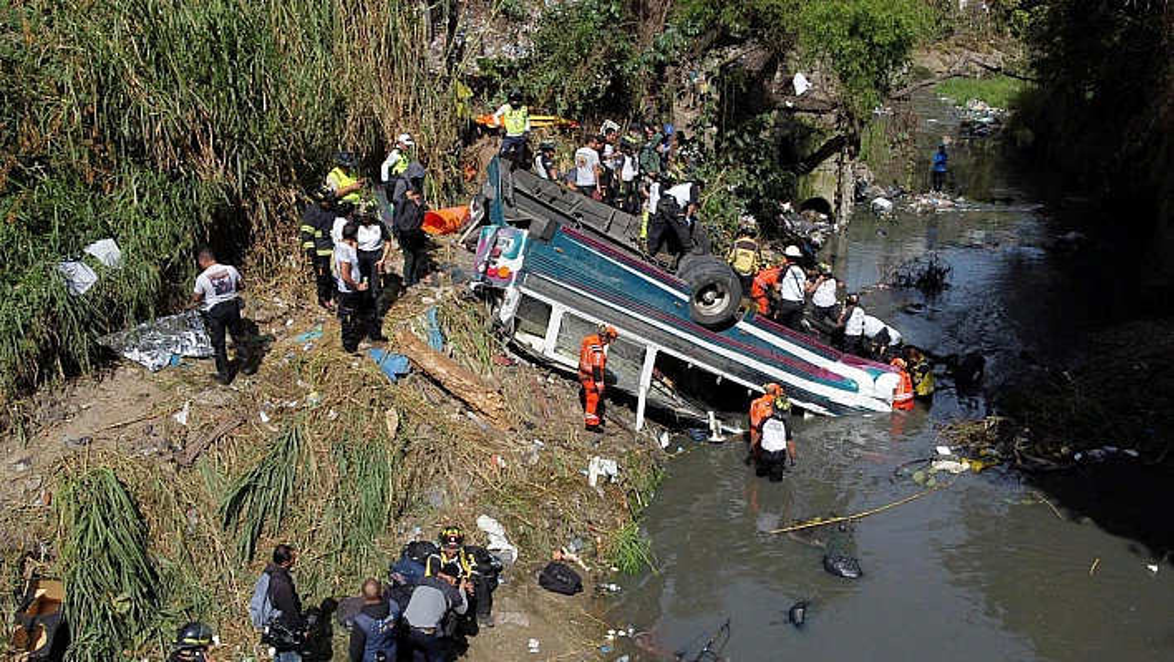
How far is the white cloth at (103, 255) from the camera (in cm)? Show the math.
Edges: (84, 252), (121, 252)
True size ~ 37.3 cm
Apparent size = 121 - 84 = 37 px
Focal length ~ 1020 px
Distance from the camera = focal length * true size / apparent size = 1020 * 37.3 / 37 = 1028.3 cm
